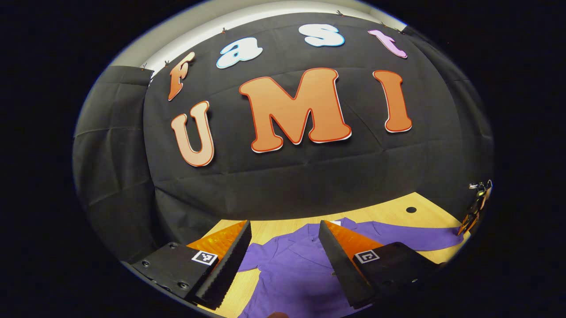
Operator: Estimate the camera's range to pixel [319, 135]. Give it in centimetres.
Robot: Pixel [319, 135] sits about 50.0 cm away.
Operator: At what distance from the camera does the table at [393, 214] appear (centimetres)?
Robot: The table at [393, 214] sits about 47.3 cm away.
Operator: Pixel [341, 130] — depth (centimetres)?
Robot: About 48.3 cm from the camera.
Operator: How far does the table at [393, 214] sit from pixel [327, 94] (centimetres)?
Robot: Straight line: 67.1 cm.
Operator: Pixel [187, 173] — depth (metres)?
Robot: Looks like 0.661 m.
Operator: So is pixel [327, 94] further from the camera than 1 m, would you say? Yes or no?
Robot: no
